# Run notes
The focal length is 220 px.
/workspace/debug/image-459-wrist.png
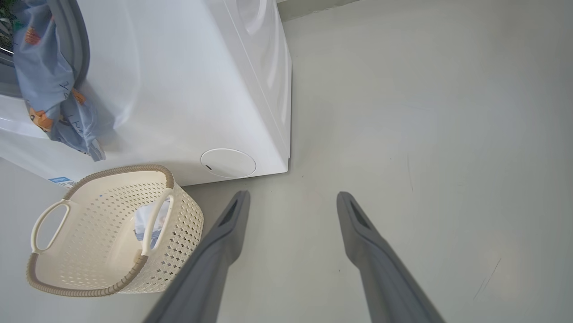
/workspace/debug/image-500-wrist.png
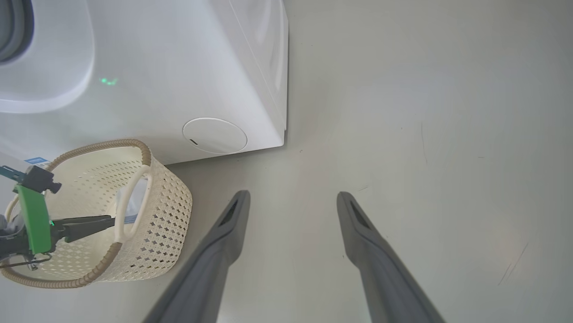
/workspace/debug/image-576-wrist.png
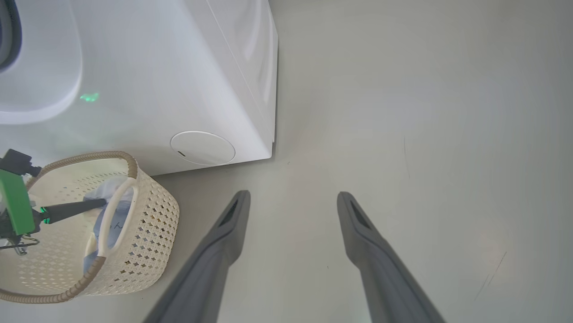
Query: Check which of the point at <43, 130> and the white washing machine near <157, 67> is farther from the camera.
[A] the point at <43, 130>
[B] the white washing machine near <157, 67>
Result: A
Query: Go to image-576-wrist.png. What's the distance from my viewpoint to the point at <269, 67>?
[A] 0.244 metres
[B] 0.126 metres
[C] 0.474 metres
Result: C
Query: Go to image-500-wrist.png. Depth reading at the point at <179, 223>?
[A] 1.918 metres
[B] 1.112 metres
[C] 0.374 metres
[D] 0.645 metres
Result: C
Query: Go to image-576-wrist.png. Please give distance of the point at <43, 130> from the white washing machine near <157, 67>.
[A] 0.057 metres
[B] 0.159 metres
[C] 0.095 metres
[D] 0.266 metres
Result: D
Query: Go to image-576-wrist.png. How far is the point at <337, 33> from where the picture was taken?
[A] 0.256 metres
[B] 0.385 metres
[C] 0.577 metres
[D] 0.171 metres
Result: C
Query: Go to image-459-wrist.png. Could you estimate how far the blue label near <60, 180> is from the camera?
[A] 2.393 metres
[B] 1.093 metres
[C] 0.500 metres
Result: C
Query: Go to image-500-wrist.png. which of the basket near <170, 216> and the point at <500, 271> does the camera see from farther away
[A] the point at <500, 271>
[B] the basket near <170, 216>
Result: B
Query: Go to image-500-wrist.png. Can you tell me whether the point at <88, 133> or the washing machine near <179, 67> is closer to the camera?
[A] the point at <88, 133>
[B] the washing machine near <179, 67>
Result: B
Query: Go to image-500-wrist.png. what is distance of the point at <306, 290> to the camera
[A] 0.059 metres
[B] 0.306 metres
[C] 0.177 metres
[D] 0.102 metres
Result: B
